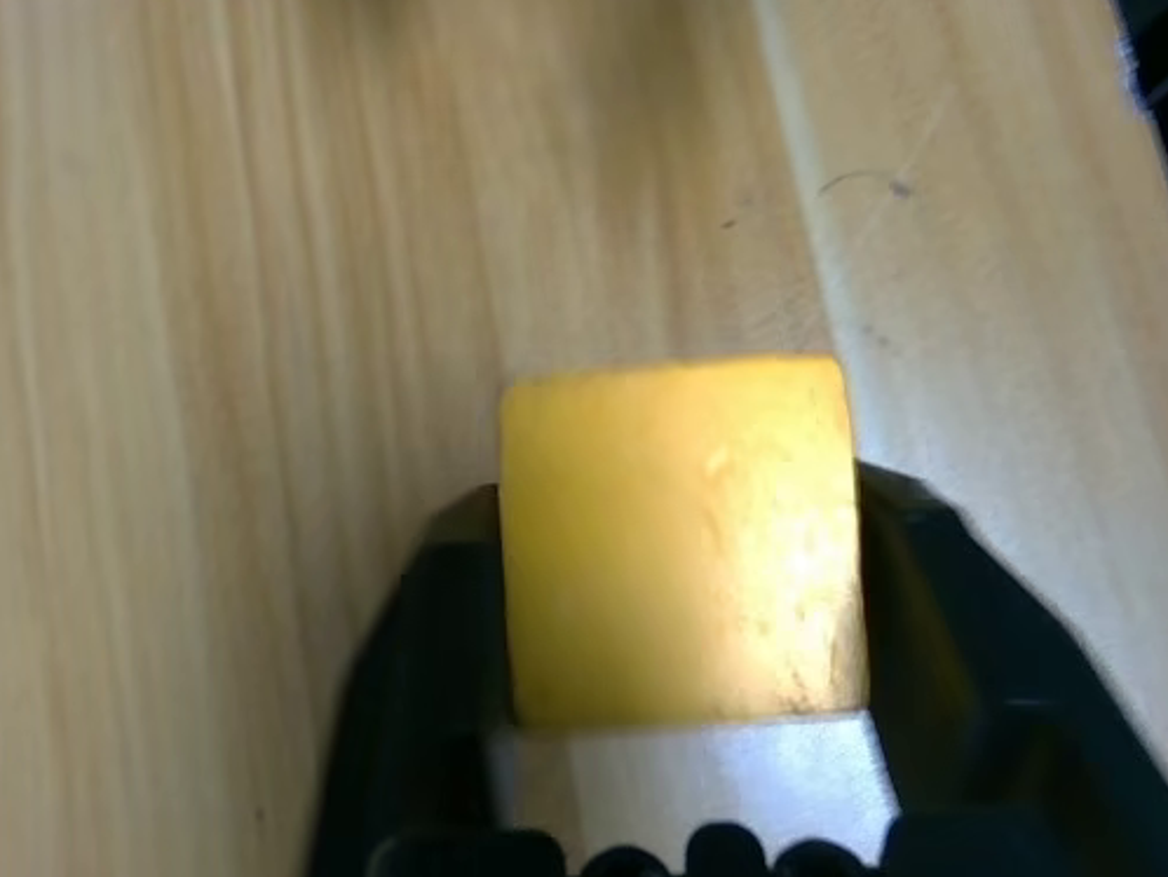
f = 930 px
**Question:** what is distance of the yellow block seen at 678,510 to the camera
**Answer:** 102 mm.

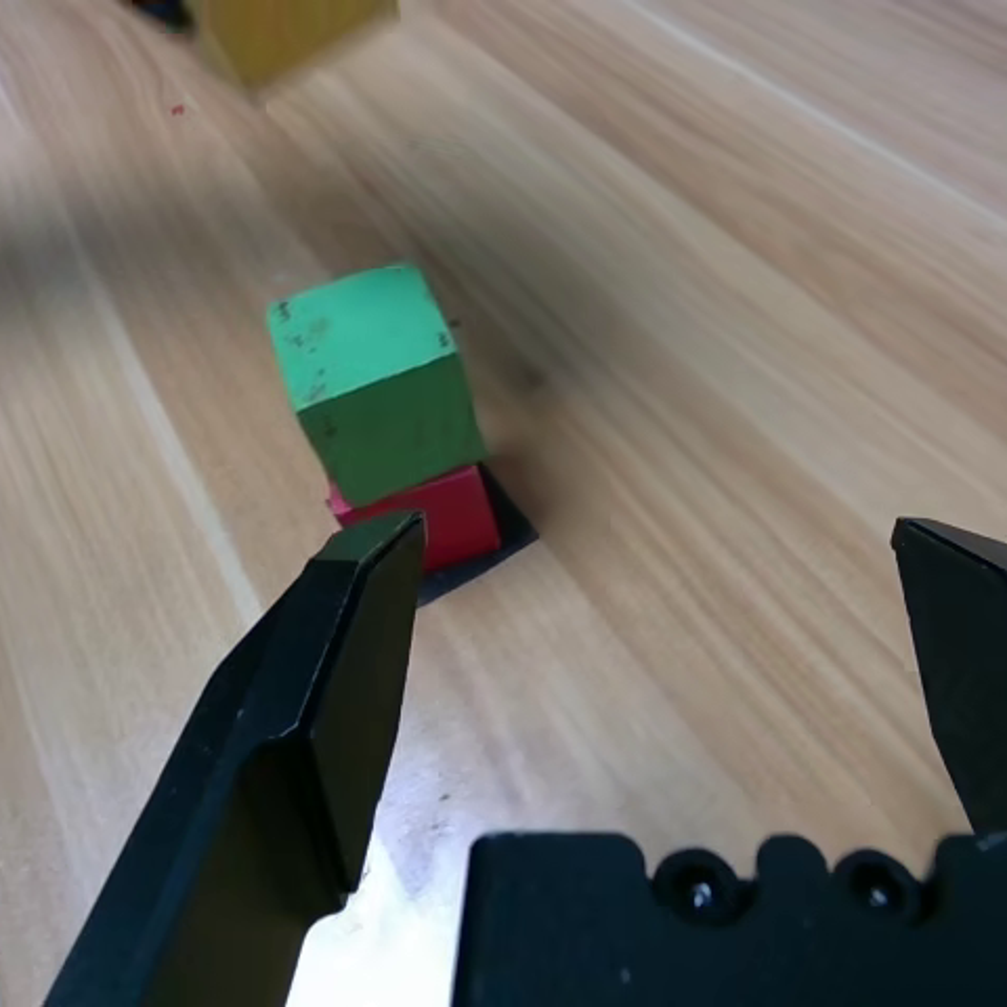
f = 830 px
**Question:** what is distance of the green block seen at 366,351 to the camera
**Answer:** 198 mm.

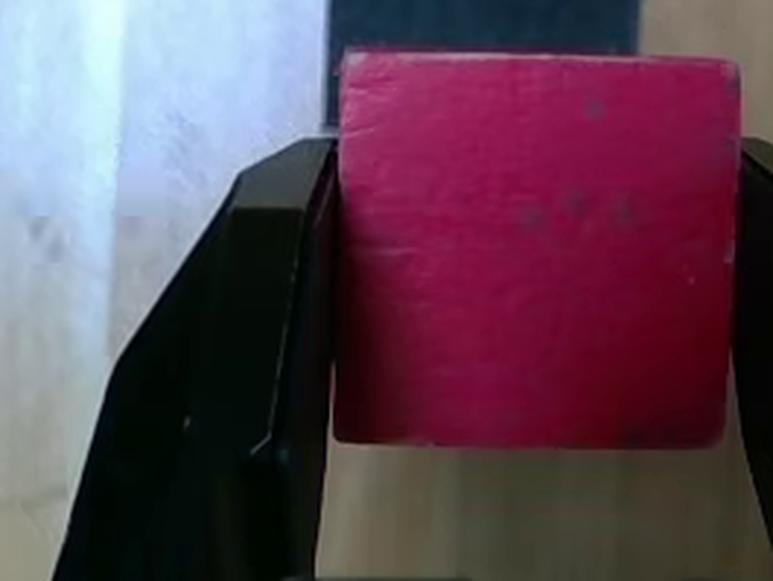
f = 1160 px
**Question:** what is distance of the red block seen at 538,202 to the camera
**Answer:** 117 mm.

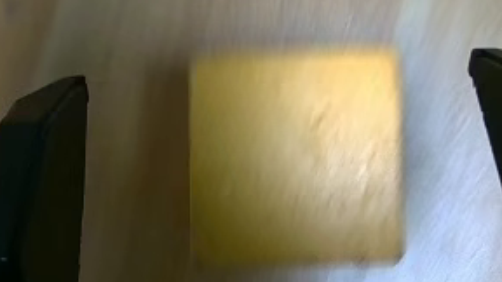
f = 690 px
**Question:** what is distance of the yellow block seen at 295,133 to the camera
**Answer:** 124 mm.

